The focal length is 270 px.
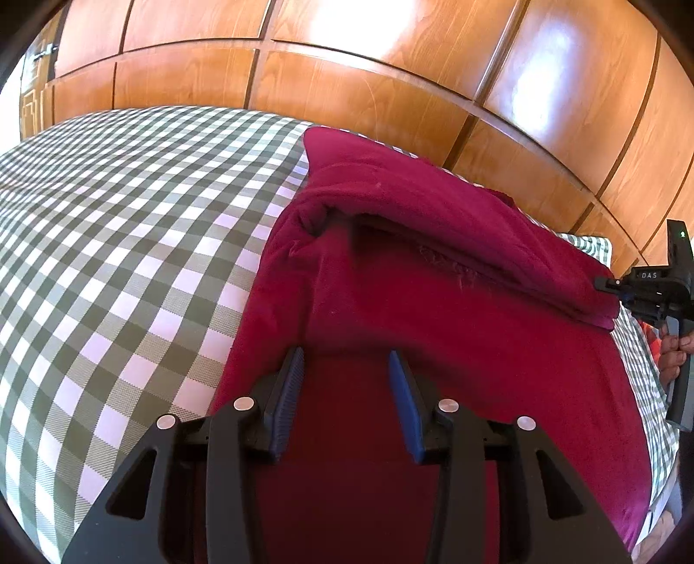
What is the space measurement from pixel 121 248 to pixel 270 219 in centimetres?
11.0

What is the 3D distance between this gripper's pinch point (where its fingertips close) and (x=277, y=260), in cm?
6.4

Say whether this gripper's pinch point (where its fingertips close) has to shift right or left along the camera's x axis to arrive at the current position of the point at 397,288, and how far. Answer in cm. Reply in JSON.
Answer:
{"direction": "right", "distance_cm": 2.9}

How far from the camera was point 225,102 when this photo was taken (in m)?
0.38

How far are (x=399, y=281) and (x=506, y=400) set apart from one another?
0.318 ft

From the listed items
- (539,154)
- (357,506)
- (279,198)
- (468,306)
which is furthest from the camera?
(539,154)

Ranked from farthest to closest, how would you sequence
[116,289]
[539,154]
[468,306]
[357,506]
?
[539,154]
[468,306]
[116,289]
[357,506]

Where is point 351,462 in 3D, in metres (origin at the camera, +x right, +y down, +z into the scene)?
(0.002, 0.073, 0.097)

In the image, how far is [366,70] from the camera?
341 mm

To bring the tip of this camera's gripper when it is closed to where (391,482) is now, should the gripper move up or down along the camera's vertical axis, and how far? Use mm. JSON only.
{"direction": "down", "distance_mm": 49}

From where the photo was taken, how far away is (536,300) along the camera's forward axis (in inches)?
7.66

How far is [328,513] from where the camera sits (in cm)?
8.3

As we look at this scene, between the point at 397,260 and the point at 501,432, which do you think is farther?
the point at 397,260

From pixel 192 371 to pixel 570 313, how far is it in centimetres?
30.5

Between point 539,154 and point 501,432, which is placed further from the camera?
point 539,154

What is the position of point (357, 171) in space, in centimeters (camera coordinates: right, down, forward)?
(0.7, -8.2, 17.2)

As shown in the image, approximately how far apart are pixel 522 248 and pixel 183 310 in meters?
0.24

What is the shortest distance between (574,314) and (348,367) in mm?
243

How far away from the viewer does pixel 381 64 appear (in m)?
0.33

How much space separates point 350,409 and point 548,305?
0.21 m

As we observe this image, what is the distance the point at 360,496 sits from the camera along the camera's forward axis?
8.9 centimetres

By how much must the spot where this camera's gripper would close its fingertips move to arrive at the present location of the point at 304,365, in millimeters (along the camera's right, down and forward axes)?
(-19, -1, -16)

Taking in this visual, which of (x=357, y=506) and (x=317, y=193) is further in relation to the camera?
(x=317, y=193)

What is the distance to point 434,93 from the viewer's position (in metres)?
0.35

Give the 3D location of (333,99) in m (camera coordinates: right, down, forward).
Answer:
(-0.024, -0.334, 0.383)

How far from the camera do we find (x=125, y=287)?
111mm

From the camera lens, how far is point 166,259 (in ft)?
0.44
